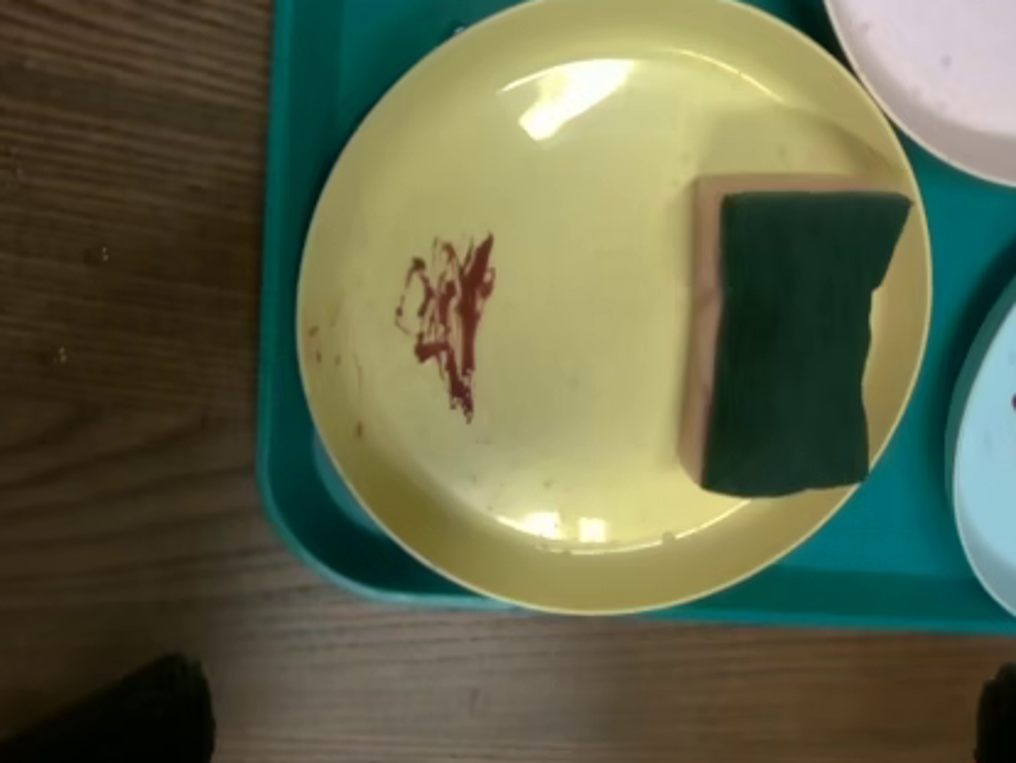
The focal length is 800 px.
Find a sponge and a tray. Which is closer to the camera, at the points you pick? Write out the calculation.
Sponge: at (798, 231), depth ≈ 21.5 cm
Tray: at (879, 575), depth ≈ 30.4 cm
Comparison: 21.5 < 30.4
Closer: sponge
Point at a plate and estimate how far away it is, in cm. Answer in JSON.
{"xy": [619, 92], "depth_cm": 22.4}
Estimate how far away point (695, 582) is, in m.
0.269
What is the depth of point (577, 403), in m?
0.256
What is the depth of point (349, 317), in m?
0.233
